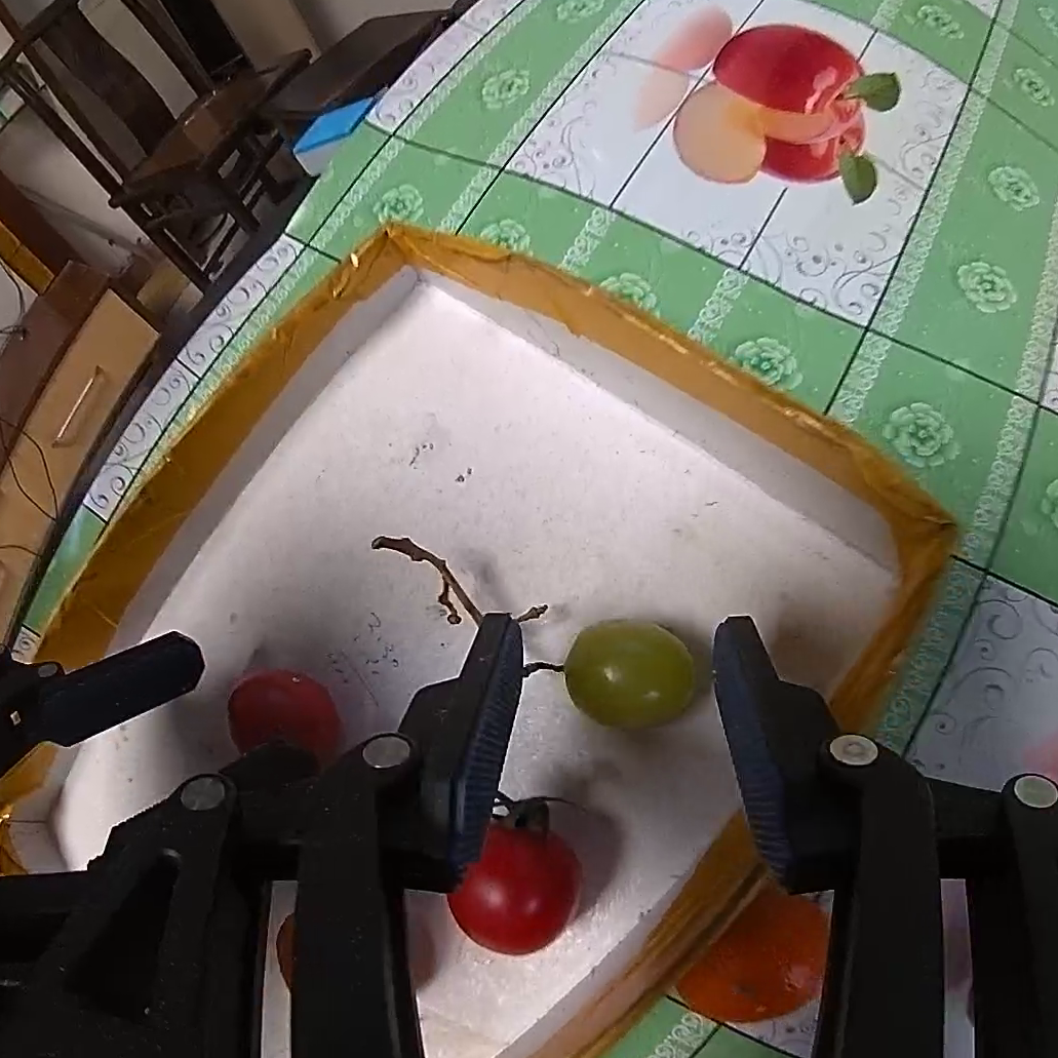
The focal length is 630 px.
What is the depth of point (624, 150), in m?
0.206
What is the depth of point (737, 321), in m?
0.192
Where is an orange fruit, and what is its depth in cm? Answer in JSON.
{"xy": [763, 969], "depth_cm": 9.4}
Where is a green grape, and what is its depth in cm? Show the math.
Position in the image: (627, 672)
Edge pixels: (564, 674), (695, 674)
Apparent size = 695 − 564 = 131 px
Actual size ≈ 2.9 cm
Depth = focal length × actual size / apparent size = 630 × 2.9 / 131 = 13.9 cm
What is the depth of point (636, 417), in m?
0.176
